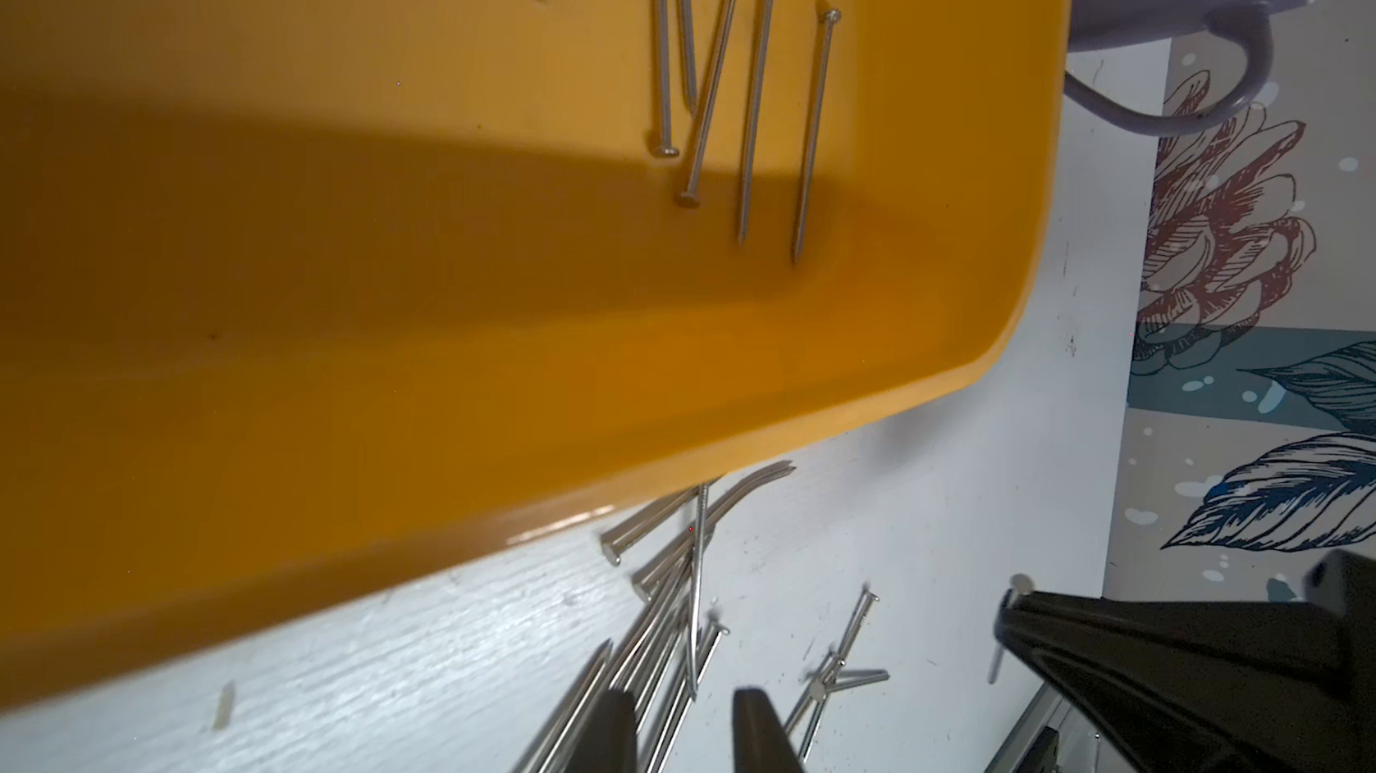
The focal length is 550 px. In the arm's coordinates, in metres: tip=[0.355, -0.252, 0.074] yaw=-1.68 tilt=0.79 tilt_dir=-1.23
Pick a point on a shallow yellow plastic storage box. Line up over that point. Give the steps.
Shallow yellow plastic storage box: at (331, 316)
Going straight down, the gripper lands at: (532, 587)
Offset right in the image ~ -0.038 m
Offset up in the image ~ 0.063 m
Image right, in the arm's axes = (cos(yaw), sin(yaw)) = (cos(-1.68), sin(-1.68)) = (-0.109, -0.994)
Image up, in the arm's axes = (-sin(yaw), cos(yaw)) = (0.994, -0.109)
Move = offset right * image right + offset up * image up = -0.038 * (-0.109, -0.994) + 0.063 * (0.994, -0.109) = (0.067, 0.031) m
New position = tip + move = (0.355, -0.252) + (0.067, 0.031) = (0.422, -0.221) m
Length of the move = sqrt(0.067**2 + 0.031**2) = 0.074 m
Already lined up (within 0.02 m)? 0.074 >= 0.02, so no
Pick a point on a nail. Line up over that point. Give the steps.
Nail: at (834, 15)
Going straight down, the gripper lands at: (532, 587)
Offset right in the image ~ 0.103 m
Offset up in the image ~ 0.150 m
Image right, in the arm's axes = (cos(yaw), sin(yaw)) = (cos(-1.68), sin(-1.68)) = (-0.109, -0.994)
Image up, in the arm's axes = (-sin(yaw), cos(yaw)) = (0.994, -0.109)
Move = offset right * image right + offset up * image up = 0.103 * (-0.109, -0.994) + 0.150 * (0.994, -0.109) = (0.138, -0.119) m
New position = tip + move = (0.355, -0.252) + (0.138, -0.119) = (0.493, -0.371) m
Length of the move = sqrt(0.138**2 + (-0.119)**2) = 0.182 m
Already lined up (within 0.02 m)? 0.182 >= 0.02, so no
